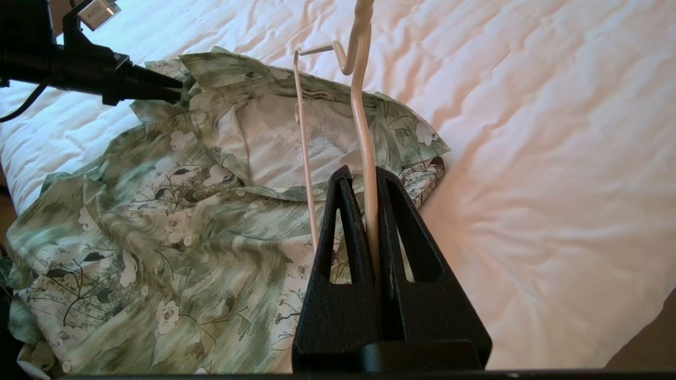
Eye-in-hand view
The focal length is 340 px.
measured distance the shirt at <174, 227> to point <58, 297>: 15.7 centimetres
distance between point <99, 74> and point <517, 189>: 52.4 centimetres
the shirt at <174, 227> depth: 44.9 centimetres
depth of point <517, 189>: 36.2 centimetres
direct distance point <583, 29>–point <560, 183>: 23.0 centimetres
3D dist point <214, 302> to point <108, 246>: 21.9 centimetres
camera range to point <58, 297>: 41.6 centimetres
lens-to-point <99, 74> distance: 42.8 centimetres
